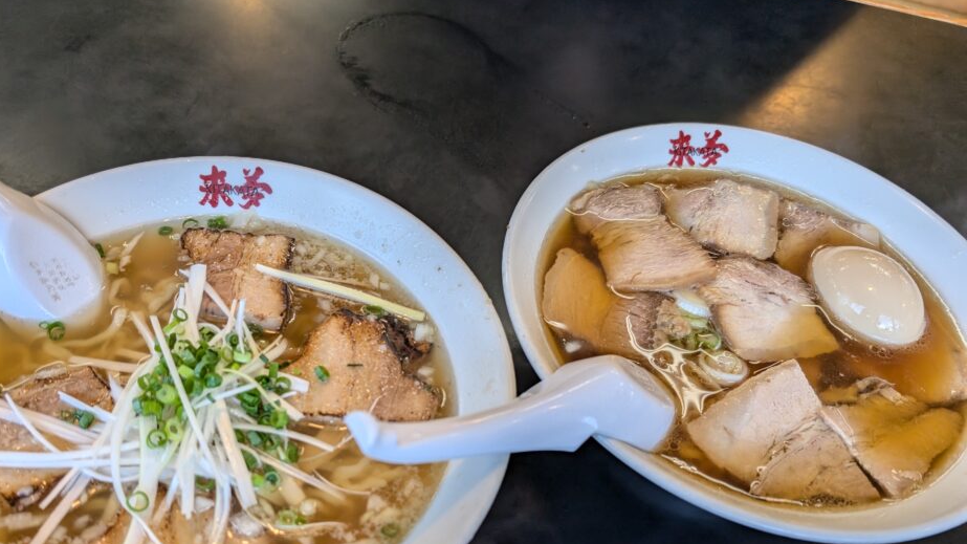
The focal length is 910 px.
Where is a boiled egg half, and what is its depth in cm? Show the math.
Location: (869, 295)
Edge pixels: (814, 254), (922, 333)
Size in the image = sqrt((922 - 814)^2 + (333 - 254)^2) = 134 px
Physical size: about 6.3 cm
Depth = focal length * physical size / size in the image = 910 * 6.3 / 134 = 42.8 cm
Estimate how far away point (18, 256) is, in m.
0.401
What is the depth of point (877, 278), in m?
0.433
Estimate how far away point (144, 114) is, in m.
0.535
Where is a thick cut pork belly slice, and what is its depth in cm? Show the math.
Location: (754, 419)
Edge pixels: (706, 456), (806, 379)
Size in the image = sqrt((806 - 706)^2 + (456 - 379)^2) = 126 px
Physical size: about 5.3 cm
Depth = focal length * physical size / size in the image = 910 * 5.3 / 126 = 38.3 cm
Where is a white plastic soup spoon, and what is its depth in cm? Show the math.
Location: (534, 417)
Edge pixels: (360, 447), (673, 398)
Size in the image = sqrt((673 - 360)^2 + (447 - 398)^2) = 317 px
Physical size: about 11.8 cm
Depth = focal length * physical size / size in the image = 910 * 11.8 / 317 = 33.9 cm
